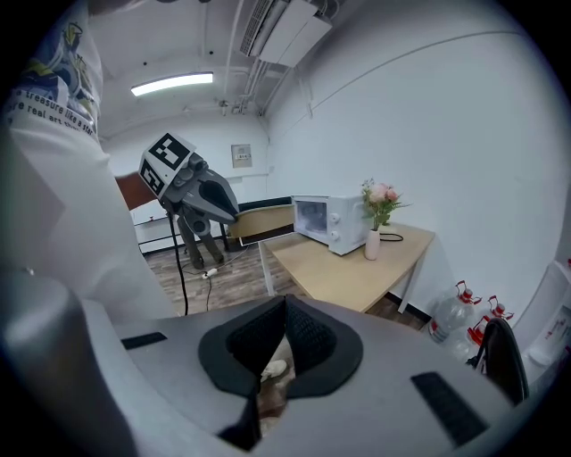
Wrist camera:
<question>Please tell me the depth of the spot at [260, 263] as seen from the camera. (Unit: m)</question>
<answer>1.98 m</answer>
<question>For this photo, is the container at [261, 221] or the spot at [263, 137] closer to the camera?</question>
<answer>the container at [261, 221]</answer>
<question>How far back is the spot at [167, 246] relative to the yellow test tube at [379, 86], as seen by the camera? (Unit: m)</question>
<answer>I can't answer that: there isn't a yellow test tube in the photo.</answer>
